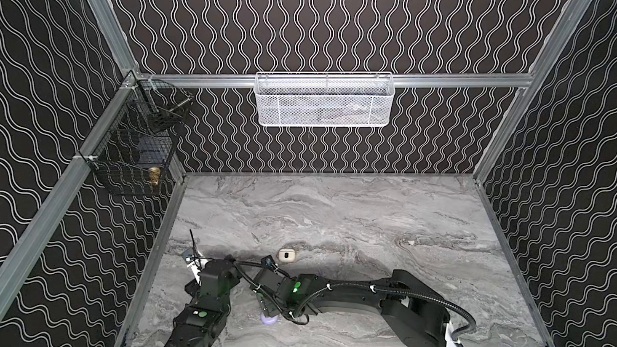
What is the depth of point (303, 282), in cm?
67.5
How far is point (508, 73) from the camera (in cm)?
94.6
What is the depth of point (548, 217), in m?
0.898
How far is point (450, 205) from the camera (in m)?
1.150
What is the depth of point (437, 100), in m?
1.029
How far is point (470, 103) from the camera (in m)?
1.029
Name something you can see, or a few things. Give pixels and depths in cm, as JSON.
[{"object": "black wire basket", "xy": [132, 146], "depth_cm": 95.2}, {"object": "white wire mesh basket", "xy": [350, 102], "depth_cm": 96.7}]
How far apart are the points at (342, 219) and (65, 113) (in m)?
0.801
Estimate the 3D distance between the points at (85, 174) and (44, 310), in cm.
29.6
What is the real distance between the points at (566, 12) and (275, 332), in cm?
112.9
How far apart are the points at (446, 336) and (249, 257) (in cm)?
63.5
